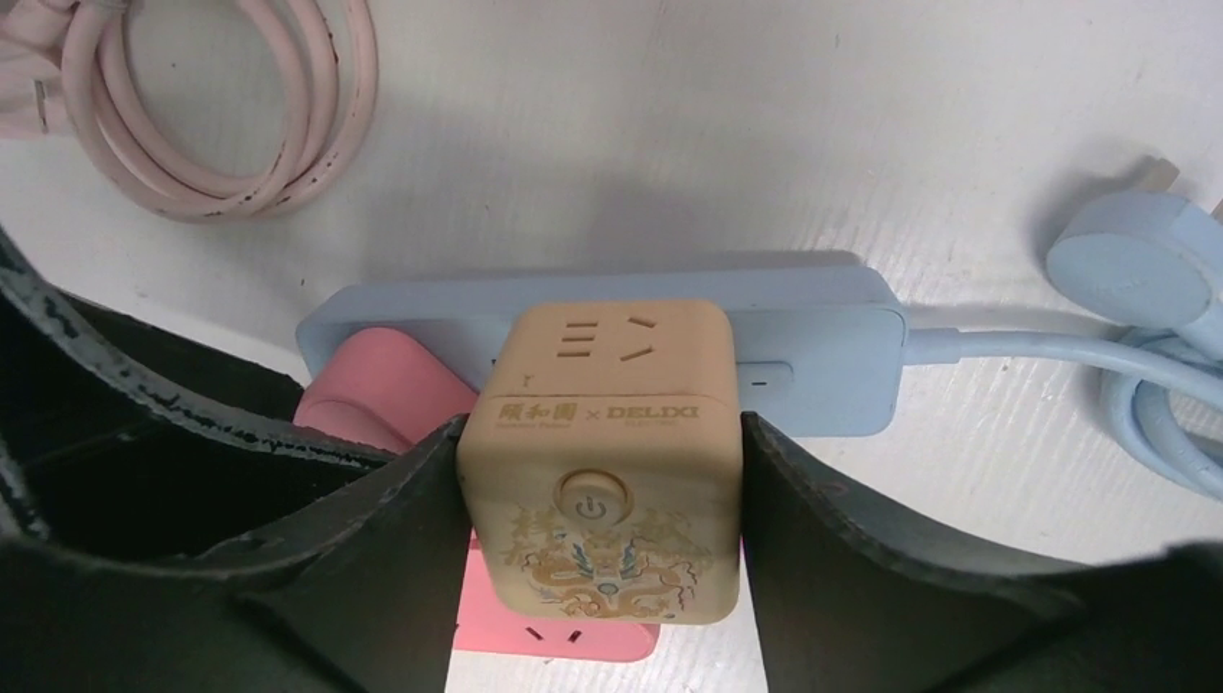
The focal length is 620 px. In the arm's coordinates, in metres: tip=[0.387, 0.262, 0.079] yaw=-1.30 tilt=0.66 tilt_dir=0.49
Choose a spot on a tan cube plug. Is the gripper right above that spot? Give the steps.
Tan cube plug: pixel (599, 477)
Where the gripper would land: (606, 426)
Offset right in the image ≈ 0.005 m
Offset up in the image ≈ 0.004 m
Image right, in the arm's axes = (cos(yaw), sin(yaw)) = (cos(-1.30), sin(-1.30)) = (0.267, -0.964)
Image up, in the arm's axes = (-sin(yaw), cos(yaw)) = (0.964, 0.267)
Move = offset right * image right + offset up * image up = 0.005 * (0.267, -0.964) + 0.004 * (0.964, 0.267) = (0.005, -0.004) m
New position = tip + move = (0.387, 0.262) + (0.005, -0.004) = (0.392, 0.258) m
Length of the move = sqrt(0.005^2 + (-0.004)^2) = 0.006 m
Lined up (within 0.02 m)? 0.006 < 0.02, so yes
